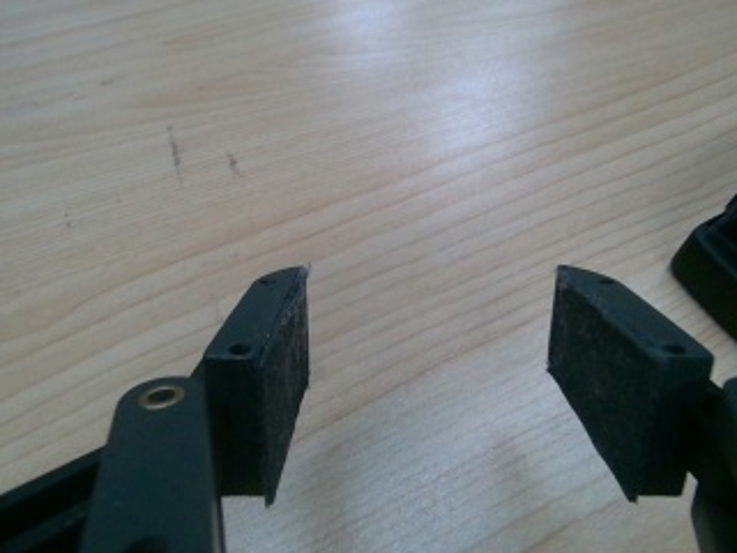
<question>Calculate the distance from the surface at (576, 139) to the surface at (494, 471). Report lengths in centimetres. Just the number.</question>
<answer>14</answer>
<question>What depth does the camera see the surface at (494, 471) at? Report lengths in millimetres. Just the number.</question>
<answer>119</answer>
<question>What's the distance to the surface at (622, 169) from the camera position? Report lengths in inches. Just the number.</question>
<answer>7</answer>
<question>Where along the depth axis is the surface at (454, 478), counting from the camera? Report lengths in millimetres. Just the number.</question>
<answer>119</answer>
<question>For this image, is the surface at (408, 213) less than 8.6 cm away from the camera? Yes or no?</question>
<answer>no</answer>
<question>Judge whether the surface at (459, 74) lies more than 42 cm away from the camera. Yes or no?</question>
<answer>no</answer>
